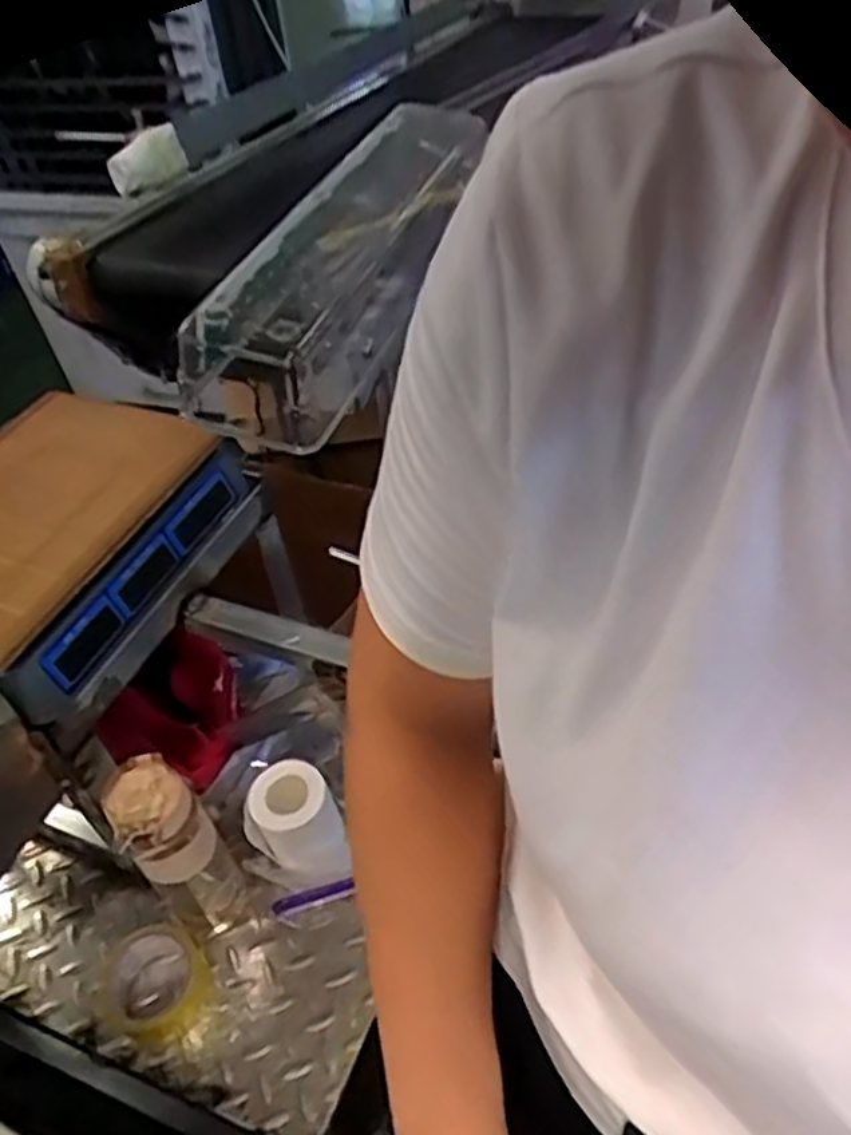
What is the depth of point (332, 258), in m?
0.476
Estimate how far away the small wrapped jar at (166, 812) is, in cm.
78.0
